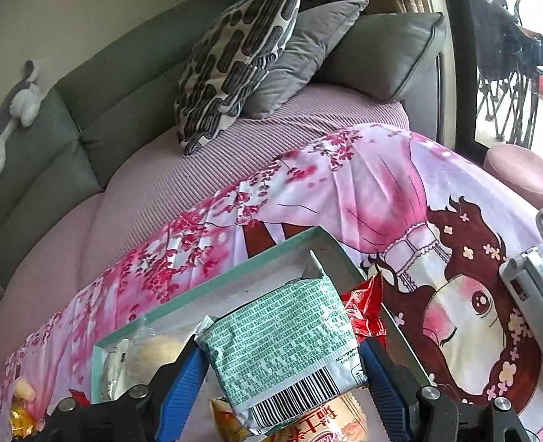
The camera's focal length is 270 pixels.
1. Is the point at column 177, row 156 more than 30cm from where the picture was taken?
yes
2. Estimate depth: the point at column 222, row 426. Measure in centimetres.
13.3cm
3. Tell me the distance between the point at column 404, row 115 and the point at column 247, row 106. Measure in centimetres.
33.2cm
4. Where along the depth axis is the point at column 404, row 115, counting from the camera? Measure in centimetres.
49.8cm
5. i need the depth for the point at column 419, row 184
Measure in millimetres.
269mm
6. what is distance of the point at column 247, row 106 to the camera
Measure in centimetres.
51.8cm
